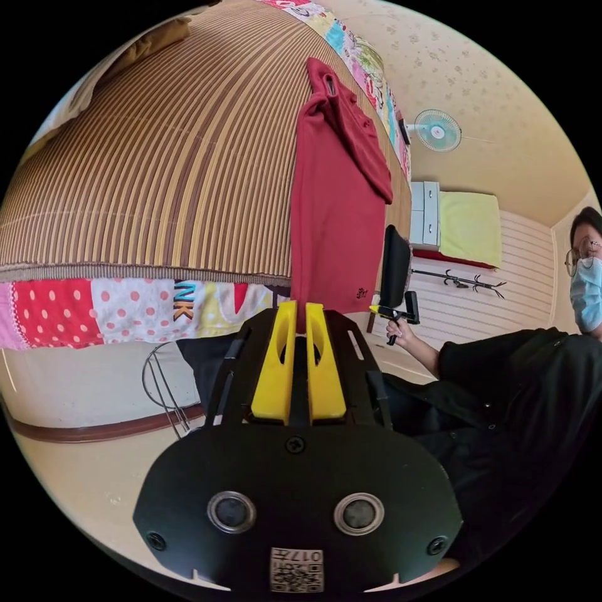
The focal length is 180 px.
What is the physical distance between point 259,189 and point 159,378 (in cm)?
94.0

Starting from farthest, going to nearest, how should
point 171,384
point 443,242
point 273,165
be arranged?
point 443,242
point 171,384
point 273,165

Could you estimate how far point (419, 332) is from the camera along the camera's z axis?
2.44 metres

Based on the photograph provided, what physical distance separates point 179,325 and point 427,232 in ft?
8.36

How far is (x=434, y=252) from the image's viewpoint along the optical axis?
2008 mm

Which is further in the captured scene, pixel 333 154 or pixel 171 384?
pixel 171 384

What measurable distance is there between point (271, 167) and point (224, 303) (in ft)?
0.66

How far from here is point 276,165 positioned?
0.21 metres

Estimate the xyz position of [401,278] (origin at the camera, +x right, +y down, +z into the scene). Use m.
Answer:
(0.544, -0.161, 0.906)

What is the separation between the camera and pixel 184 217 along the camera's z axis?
13.9cm

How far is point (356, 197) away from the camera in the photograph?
40.1cm

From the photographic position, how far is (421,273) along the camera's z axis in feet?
7.11

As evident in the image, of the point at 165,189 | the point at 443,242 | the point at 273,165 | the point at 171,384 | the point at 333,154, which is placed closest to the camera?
the point at 165,189

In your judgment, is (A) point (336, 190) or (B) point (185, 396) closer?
(A) point (336, 190)

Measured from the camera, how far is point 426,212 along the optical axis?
1.76 m

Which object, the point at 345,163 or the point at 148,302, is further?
the point at 345,163

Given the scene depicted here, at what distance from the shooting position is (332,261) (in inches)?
14.89

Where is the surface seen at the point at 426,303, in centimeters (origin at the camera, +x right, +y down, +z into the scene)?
(187.1, -6.1, 233.4)

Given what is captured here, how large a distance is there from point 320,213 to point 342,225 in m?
0.09

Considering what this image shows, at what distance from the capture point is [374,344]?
2923mm

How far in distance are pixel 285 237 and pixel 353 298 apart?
31.2cm

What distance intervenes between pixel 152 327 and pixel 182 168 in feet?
0.56

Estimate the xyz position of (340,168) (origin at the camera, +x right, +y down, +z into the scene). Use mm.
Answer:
(81, -320, 328)
